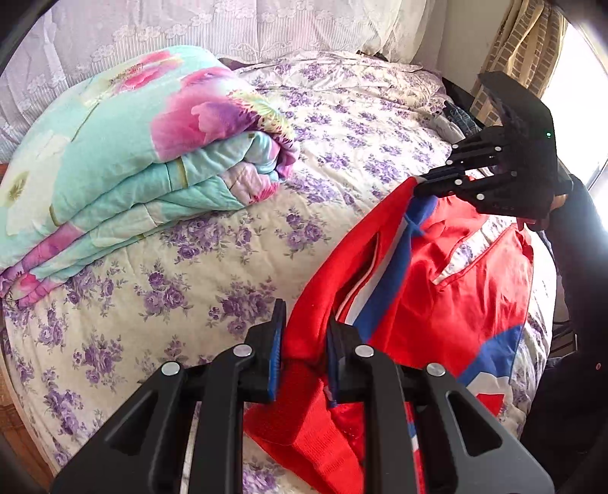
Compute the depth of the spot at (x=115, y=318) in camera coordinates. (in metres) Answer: 0.157 metres
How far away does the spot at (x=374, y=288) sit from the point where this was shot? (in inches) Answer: 6.5 inches
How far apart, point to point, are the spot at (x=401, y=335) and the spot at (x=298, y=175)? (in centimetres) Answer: 22.6 centimetres
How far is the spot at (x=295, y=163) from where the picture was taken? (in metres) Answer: 0.317 metres
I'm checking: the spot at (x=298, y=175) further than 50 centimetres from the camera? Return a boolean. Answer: false
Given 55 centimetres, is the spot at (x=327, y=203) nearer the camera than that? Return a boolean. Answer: true
